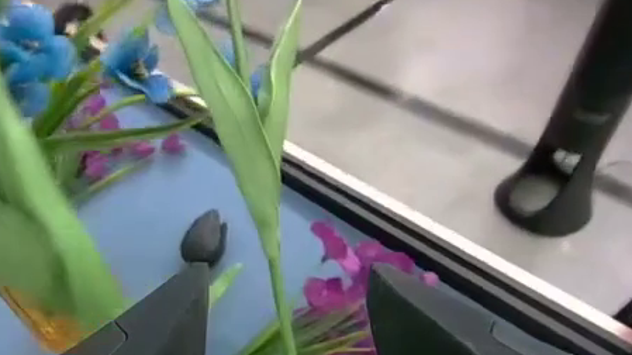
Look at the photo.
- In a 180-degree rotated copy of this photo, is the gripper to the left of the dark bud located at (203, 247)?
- Yes
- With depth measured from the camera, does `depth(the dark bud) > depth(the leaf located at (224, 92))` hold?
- Yes
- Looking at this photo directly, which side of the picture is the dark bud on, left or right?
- Left
